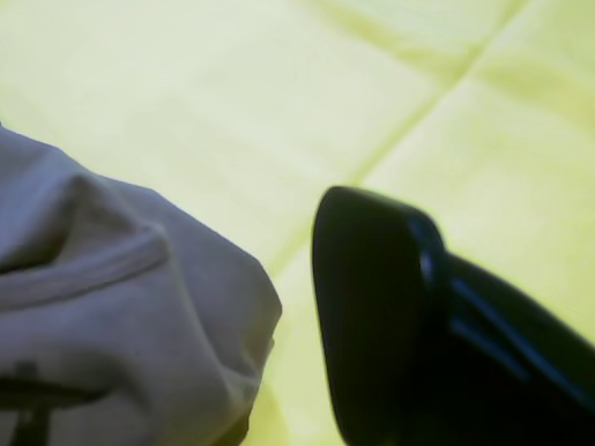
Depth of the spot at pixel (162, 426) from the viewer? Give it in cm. It's roughly 19.2 cm from the lens.
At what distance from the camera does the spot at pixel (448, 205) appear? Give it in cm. 34.4 cm or so.
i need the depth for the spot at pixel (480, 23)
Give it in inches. 16.2 in or so.
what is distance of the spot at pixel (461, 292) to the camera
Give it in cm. Around 8.1 cm.
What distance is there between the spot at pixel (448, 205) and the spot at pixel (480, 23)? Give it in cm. ~13.0 cm
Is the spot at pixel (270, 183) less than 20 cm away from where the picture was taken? Nope
